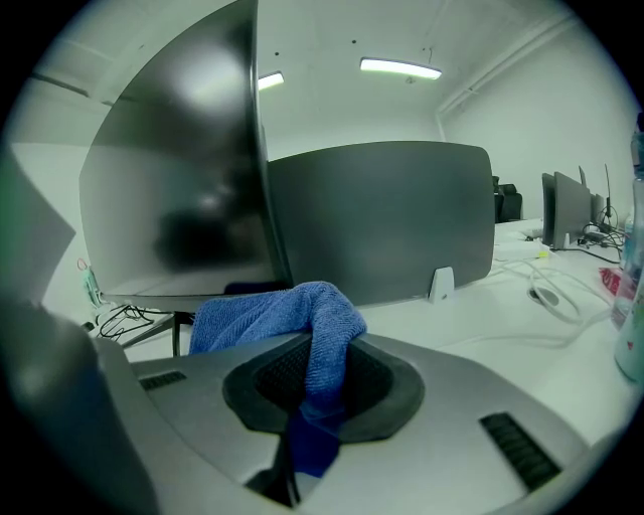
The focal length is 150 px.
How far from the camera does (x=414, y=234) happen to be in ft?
0.654

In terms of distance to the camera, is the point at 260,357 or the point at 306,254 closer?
the point at 260,357

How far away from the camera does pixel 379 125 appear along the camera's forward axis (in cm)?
222.1

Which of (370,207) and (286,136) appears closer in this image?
(370,207)

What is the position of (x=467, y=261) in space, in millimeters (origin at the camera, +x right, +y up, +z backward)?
(238, -4, -203)

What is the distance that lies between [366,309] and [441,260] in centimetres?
14.3

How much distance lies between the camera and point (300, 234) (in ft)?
0.680

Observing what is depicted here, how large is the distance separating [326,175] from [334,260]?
0.379ft

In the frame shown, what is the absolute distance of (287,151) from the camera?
2.478 m

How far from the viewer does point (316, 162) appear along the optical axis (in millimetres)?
179

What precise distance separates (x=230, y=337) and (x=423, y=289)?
264mm

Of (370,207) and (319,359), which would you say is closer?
(319,359)

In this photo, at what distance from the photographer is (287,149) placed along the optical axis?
8.085ft

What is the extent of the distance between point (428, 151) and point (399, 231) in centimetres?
12.4

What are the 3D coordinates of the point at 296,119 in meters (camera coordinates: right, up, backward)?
(-0.577, 2.642, -2.262)

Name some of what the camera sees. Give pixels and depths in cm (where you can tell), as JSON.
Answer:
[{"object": "cloth", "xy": [273, 313], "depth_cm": 9.4}, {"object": "monitor", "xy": [182, 182]}]

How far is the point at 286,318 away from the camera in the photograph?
9.3 cm

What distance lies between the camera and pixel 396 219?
19.5 centimetres
